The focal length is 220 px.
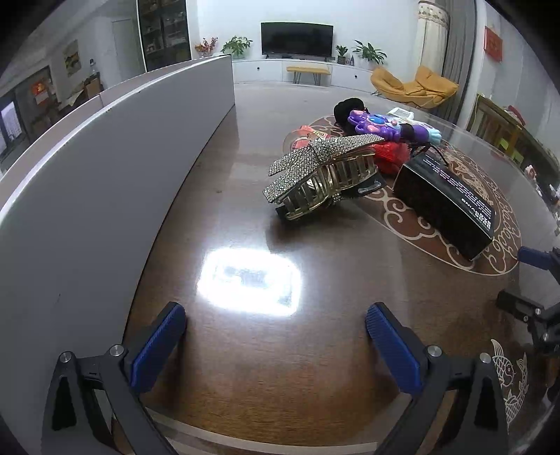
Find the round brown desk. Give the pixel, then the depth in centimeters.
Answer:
[245, 350], 10.6 centimeters

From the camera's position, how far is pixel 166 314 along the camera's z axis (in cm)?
9.5

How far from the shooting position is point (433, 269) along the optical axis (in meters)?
0.132

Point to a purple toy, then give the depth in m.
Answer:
(382, 124), 0.185 m

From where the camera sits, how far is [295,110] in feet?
1.013

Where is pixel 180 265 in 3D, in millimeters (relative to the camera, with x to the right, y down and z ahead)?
(-65, 16, 138)

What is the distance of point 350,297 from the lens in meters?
0.123

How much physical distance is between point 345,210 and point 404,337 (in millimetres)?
115

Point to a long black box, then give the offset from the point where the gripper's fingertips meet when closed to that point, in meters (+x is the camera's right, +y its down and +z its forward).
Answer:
(445, 200), offset (0.139, -0.070, 0.003)

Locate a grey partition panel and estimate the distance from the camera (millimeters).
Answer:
[105, 175], 83 millimeters

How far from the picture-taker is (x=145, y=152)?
0.387ft

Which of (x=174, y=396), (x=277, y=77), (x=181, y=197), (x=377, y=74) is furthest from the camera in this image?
(x=277, y=77)

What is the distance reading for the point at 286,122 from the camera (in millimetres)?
276

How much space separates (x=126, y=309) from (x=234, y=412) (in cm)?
9.1

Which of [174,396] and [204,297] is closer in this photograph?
[174,396]

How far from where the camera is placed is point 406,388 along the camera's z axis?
5.7 cm

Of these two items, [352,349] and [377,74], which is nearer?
[352,349]

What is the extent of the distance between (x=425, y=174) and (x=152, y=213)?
223 mm

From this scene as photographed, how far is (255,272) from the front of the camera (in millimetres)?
135

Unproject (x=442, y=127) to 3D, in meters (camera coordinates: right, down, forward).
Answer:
(0.411, -0.284, 0.355)

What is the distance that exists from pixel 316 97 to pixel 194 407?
501 millimetres
